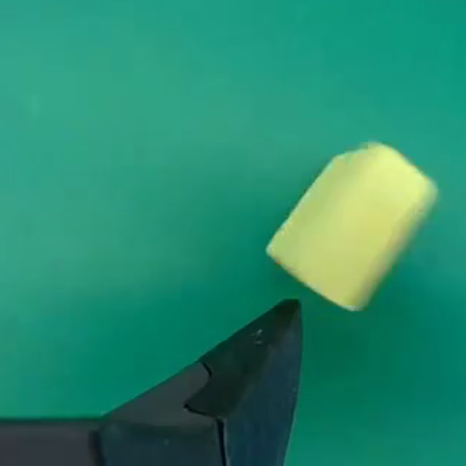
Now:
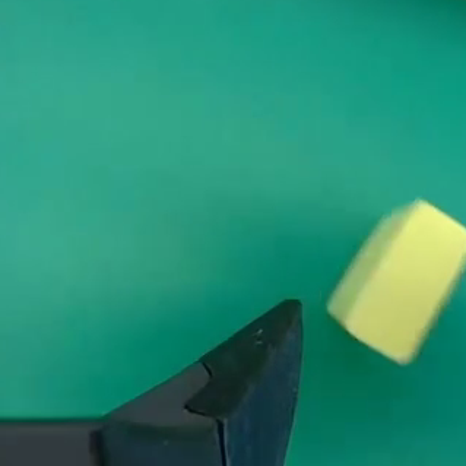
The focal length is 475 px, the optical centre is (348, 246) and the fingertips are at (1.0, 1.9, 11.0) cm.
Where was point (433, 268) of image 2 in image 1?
[386, 212]
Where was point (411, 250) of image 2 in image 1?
[362, 194]
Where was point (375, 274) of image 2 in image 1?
[323, 217]
